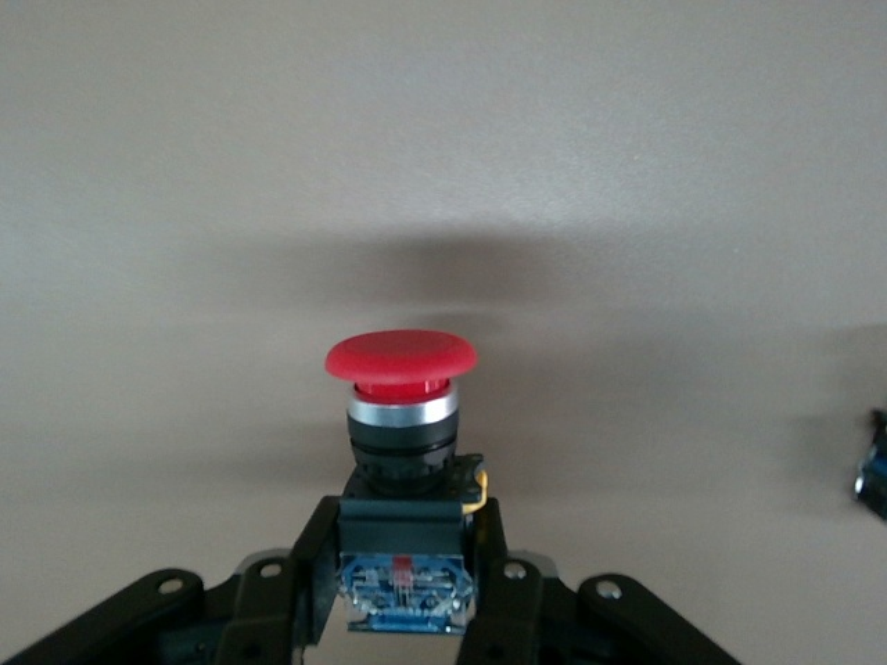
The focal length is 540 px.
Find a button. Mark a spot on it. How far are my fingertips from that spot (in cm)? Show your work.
Where the fingertips would meet: pixel (411, 529), depth ~ 16.4 cm
Button: pixel (401, 358), depth ~ 13.2 cm
Ahead = object depth - fingertip depth = 13.2 - 16.4 = -3.2 cm
Right of the fingertips ~ 0.0 cm
Down from the fingertips ~ -5.4 cm
Distance = sqrt(ahead**2 + right**2 + down**2) = sqrt((-3.2)**2 + 0.0**2 + (-5.4)**2) = 6.3 cm
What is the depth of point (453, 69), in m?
0.204
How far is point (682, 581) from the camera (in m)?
0.237
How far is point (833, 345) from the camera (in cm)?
21.3
